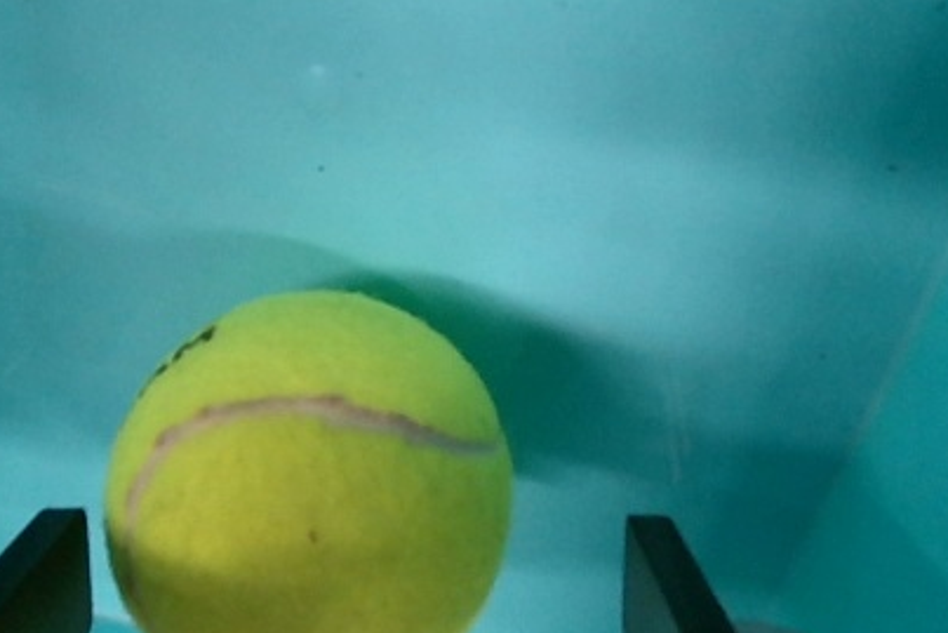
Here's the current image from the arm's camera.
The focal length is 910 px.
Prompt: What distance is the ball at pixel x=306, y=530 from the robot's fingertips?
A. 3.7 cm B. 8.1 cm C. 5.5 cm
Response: A

